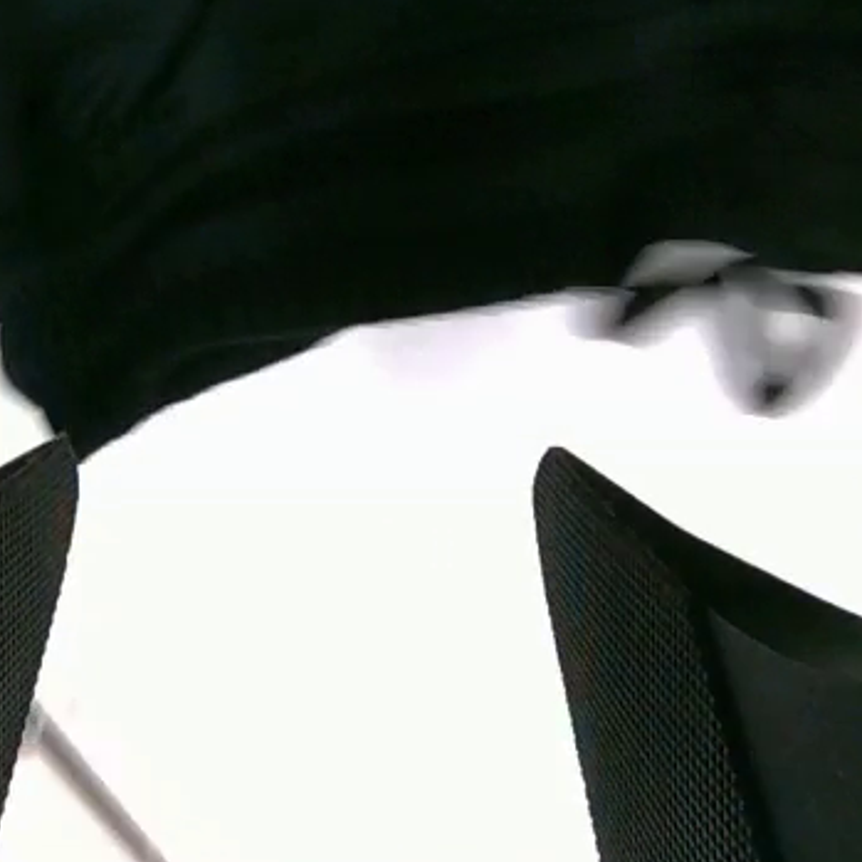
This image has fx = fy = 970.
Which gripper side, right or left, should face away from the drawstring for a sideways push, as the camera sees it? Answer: Left.
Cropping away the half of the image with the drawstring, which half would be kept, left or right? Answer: Left.
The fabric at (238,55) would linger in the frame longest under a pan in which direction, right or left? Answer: Left.
